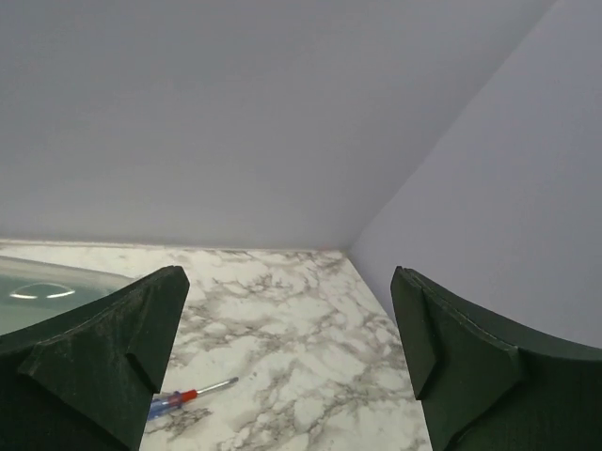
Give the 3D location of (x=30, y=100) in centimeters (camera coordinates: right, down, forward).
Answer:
(-32.4, -15.4, 43.1)

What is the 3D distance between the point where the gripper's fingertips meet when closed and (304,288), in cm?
72.3

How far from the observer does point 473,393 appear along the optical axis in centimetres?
8.2

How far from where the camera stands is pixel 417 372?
12.3cm

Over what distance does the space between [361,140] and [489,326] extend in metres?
0.717

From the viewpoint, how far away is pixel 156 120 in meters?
0.524

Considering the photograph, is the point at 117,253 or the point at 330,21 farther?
the point at 117,253

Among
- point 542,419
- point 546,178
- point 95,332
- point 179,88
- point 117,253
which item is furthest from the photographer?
point 546,178

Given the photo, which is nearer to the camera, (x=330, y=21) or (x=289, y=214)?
(x=330, y=21)

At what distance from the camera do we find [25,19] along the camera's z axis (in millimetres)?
374

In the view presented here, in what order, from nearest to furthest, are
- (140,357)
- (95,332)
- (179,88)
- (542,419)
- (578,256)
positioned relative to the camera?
(542,419)
(95,332)
(140,357)
(179,88)
(578,256)

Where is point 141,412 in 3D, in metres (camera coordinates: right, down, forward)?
(-0.050, 0.056, 0.112)

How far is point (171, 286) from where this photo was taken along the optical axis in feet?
0.448

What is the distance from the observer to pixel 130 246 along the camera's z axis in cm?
67.5

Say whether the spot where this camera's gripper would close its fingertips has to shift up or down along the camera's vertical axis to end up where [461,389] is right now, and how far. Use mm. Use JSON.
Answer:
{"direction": "down", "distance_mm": 20}

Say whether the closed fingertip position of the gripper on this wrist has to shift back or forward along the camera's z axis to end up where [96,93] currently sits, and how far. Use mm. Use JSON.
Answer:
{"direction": "forward", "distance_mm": 310}

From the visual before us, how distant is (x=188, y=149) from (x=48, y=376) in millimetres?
556

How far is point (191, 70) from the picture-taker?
49.3cm

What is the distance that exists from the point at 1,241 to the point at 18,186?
0.109 meters

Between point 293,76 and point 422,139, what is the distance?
41.9 centimetres

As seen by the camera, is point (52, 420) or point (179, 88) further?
point (179, 88)

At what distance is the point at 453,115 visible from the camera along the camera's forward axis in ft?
2.794

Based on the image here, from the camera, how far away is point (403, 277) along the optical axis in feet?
0.464

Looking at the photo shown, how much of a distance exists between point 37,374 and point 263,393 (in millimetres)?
585

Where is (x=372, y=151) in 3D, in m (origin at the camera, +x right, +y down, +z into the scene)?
(0.152, -0.173, 0.813)

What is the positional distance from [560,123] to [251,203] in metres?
0.636

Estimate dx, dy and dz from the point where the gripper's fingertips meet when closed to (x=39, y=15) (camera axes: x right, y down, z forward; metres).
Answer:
(-0.266, -0.240, 0.228)
